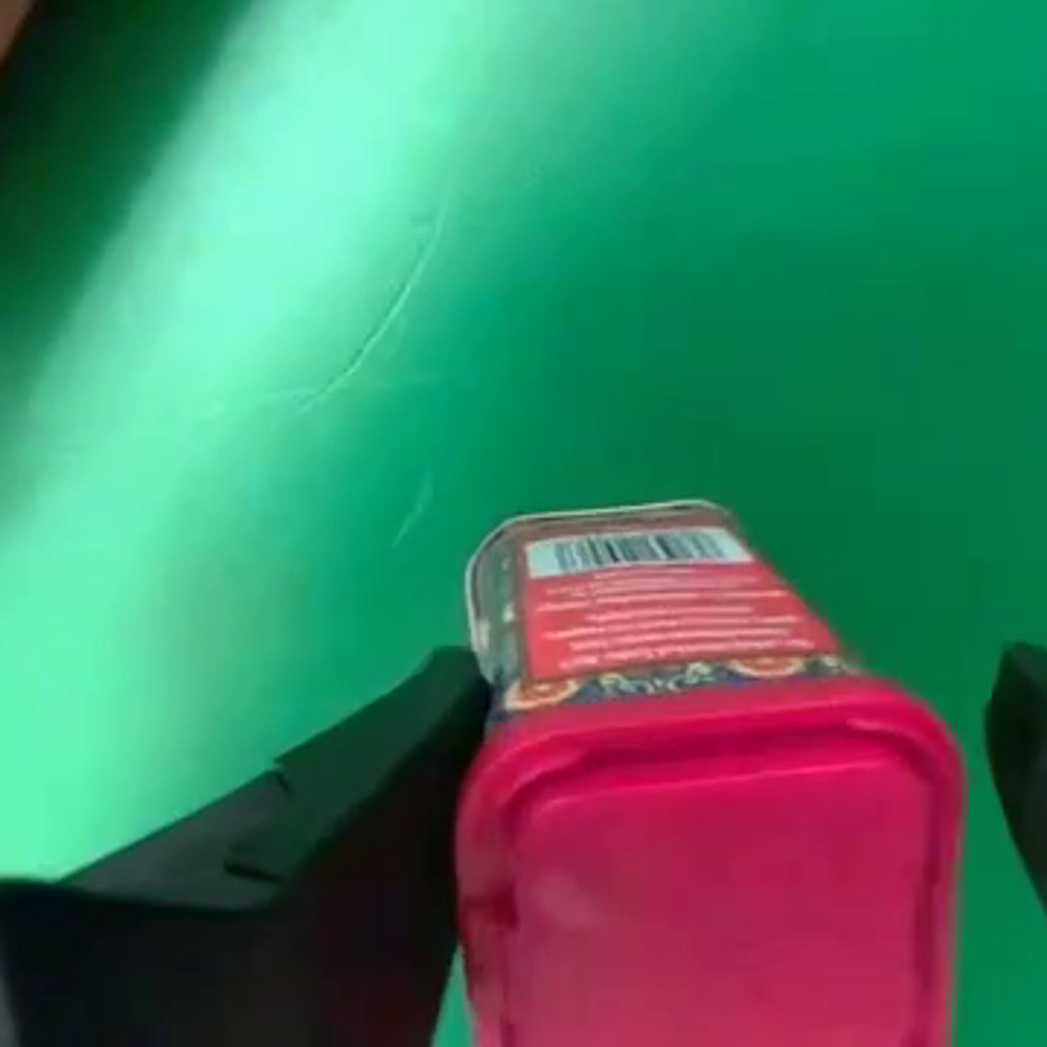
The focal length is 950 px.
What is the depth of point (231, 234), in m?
0.140
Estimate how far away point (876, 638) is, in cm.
17.5
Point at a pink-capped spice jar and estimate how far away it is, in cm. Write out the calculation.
Location: (711, 824)
Endpoints: (472, 775), (961, 775)
Apparent size = 961 − 472 = 489 px
Physical size ≈ 4.5 cm
Depth = focal length × physical size / apparent size = 950 × 4.5 / 489 = 8.7 cm
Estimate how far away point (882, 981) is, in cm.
9.2
